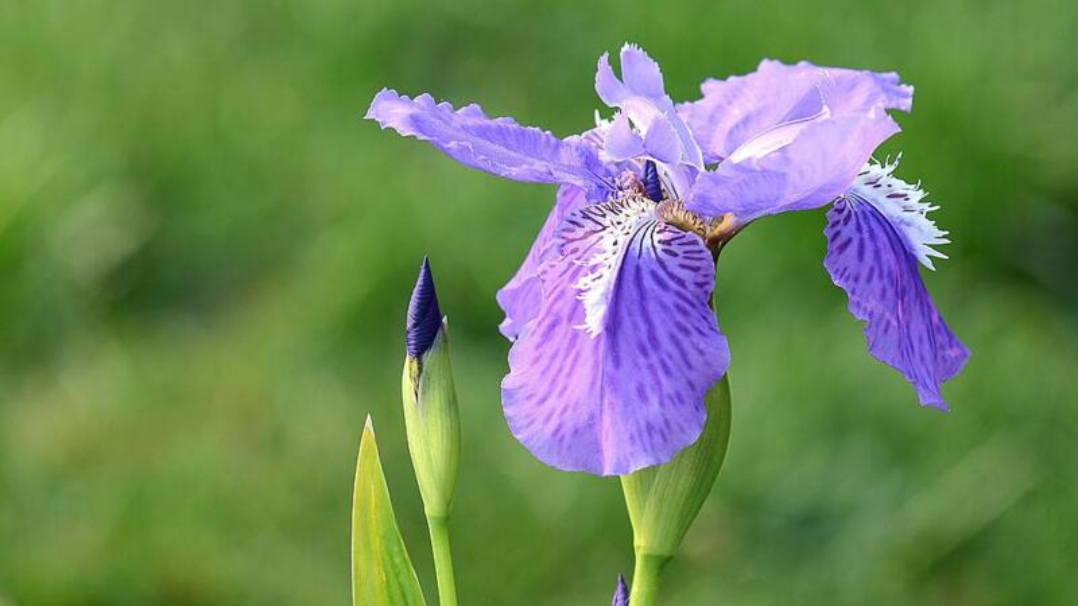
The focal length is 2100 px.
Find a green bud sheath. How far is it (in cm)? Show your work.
Pixel: (433, 424)
Endpoints: (437, 516), (441, 323)
Size in the image = √((441 - 437)² + (516 - 323)²) = 193 px
Real size ≈ 3.7 cm
Depth = focal length × real size / size in the image = 2100 × 3.7 / 193 = 40.3 cm
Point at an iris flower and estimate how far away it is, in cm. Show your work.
Pixel: (670, 239)
Endpoints: (500, 295), (916, 186)
Size in the image = √((916 - 500)² + (295 - 186)²) = 430 px
Real size ≈ 7.7 cm
Depth = focal length × real size / size in the image = 2100 × 7.7 / 430 = 37.6 cm
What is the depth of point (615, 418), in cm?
35.5
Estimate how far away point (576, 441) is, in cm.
35.4
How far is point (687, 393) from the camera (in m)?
0.35
